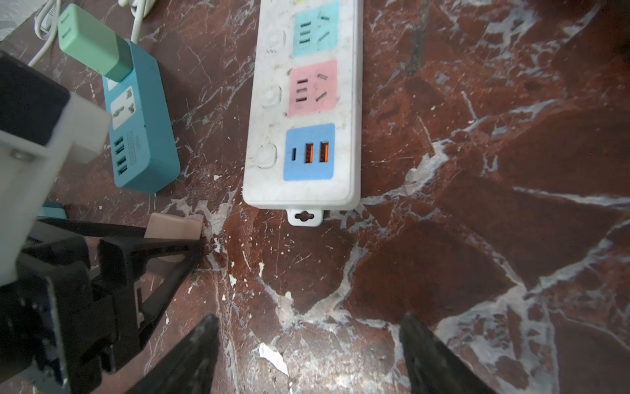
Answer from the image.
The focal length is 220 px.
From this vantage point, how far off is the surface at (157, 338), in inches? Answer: Roughly 7.9 in.
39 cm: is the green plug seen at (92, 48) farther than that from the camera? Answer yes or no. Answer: No.
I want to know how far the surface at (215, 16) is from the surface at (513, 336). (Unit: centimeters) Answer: I get 35.1 cm.
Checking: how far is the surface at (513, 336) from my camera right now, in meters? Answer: Somewhere near 0.116 m.
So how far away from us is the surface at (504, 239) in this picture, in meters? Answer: It's about 0.124 m away.
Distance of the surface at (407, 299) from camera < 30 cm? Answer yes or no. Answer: Yes.
